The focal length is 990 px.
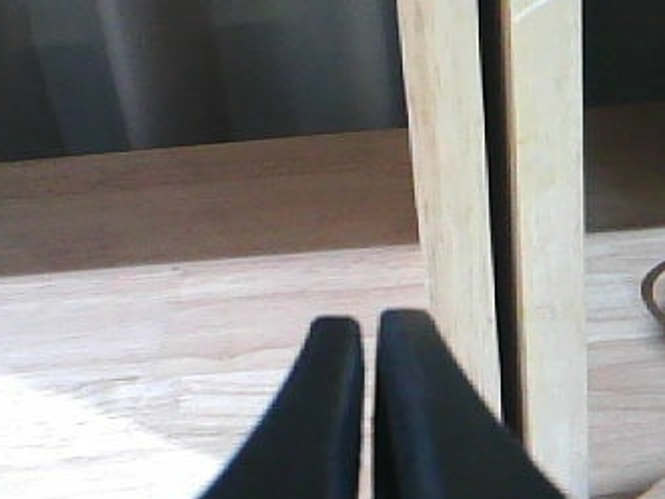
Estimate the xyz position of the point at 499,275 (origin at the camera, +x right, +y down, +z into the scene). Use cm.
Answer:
(4.8, 0.7, 28.3)

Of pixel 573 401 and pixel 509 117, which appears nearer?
pixel 509 117

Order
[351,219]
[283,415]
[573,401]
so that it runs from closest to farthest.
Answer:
[283,415] < [573,401] < [351,219]

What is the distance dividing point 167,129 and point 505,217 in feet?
1.411

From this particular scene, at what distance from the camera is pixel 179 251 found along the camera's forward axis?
0.472 m

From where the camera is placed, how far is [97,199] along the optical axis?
529 millimetres

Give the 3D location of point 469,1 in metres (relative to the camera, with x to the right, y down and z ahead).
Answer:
(0.031, -0.056, 0.217)

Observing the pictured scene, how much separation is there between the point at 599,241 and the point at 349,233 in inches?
4.50

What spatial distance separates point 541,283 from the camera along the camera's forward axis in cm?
26.0

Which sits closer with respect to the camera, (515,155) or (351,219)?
(515,155)

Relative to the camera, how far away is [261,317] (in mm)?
417

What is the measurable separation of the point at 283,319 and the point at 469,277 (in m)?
0.169

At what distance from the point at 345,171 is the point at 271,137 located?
0.155m

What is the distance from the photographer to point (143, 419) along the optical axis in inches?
14.68

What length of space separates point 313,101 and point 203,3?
0.316 ft

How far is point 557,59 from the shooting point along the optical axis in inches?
8.96

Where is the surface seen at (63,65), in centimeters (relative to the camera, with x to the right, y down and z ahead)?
(-17.7, -12.1, 64.9)

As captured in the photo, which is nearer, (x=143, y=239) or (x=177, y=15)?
(x=143, y=239)

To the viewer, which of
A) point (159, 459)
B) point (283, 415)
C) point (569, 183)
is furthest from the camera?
point (159, 459)

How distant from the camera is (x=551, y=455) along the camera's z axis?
0.290 meters

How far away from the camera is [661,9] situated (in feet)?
1.926

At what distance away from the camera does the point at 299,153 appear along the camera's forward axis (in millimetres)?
551

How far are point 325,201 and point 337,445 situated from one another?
0.411 meters
